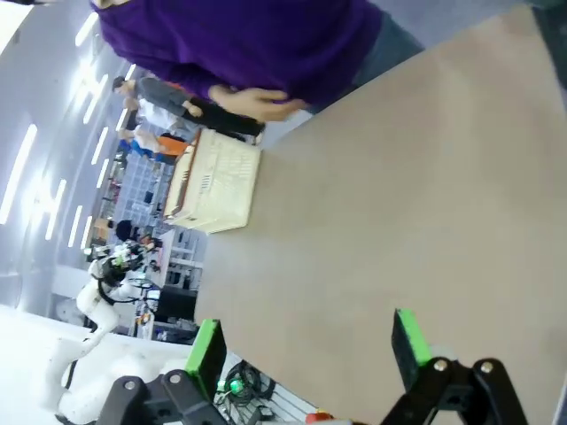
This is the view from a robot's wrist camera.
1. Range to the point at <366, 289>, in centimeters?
Around 46.1 centimeters.
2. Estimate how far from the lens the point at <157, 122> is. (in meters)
That's 3.620 meters.
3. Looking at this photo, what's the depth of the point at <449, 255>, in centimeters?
I'd say 35.2 centimeters.
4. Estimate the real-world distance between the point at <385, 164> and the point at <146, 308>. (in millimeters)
Roughly 3447 millimeters.
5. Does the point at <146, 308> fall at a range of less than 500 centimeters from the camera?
yes
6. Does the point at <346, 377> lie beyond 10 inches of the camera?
yes
